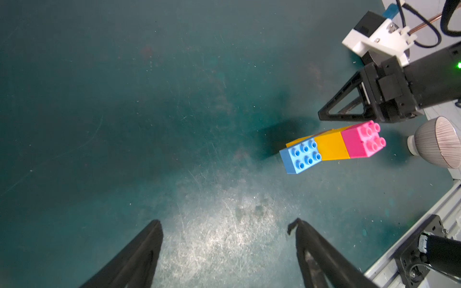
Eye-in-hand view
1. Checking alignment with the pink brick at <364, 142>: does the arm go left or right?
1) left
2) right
2
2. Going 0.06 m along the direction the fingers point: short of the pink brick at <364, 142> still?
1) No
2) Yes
2
